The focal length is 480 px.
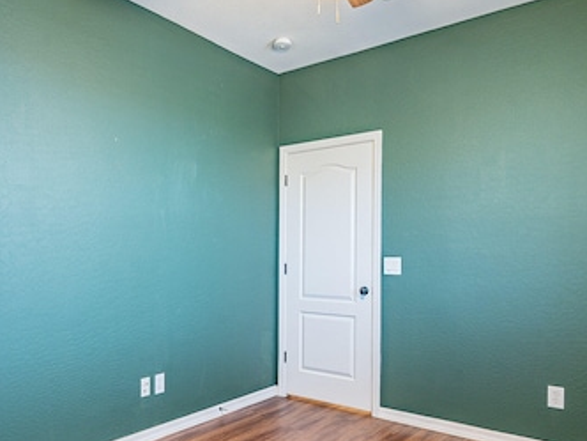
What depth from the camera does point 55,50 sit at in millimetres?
2560

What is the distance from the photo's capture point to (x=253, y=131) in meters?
4.07

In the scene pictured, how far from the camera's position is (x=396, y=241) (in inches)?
147

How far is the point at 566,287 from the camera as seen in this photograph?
3.15 metres

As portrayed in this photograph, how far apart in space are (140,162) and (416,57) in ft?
7.04

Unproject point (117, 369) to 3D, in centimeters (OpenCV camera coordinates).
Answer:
(-109, 91, 275)

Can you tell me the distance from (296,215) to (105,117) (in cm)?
189

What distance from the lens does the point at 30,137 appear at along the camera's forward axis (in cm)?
240

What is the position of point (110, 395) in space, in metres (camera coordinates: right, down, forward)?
(-1.11, 1.06, 2.69)

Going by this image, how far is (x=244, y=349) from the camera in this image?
150 inches

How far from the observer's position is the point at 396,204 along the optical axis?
12.3 feet

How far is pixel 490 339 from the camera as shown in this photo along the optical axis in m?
3.35

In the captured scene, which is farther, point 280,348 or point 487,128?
point 280,348

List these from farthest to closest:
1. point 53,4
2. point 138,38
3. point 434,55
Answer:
point 434,55, point 138,38, point 53,4

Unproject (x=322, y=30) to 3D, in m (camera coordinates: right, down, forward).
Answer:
(0.17, -1.33, 3.58)

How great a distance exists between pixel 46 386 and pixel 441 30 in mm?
3466

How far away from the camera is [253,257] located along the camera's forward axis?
3.97 m

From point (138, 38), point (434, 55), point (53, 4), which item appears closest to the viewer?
point (53, 4)

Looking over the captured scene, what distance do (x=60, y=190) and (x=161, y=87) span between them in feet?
3.53

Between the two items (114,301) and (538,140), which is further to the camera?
(538,140)

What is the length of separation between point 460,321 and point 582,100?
60.3 inches

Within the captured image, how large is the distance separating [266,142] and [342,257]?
119cm

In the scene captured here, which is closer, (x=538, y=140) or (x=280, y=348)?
(x=538, y=140)
